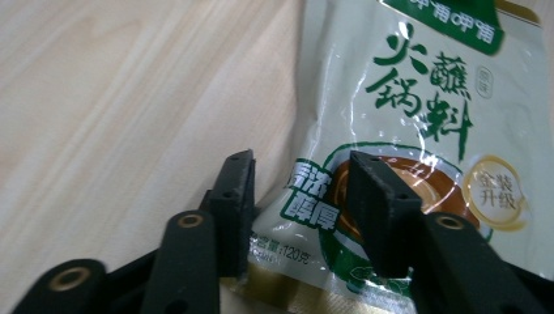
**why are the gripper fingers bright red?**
They aren't red, the gripper fingers are black.

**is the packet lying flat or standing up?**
It's lying flat.

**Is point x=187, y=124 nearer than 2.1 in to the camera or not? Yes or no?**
no

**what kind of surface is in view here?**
A light surface with a wood-grain look.

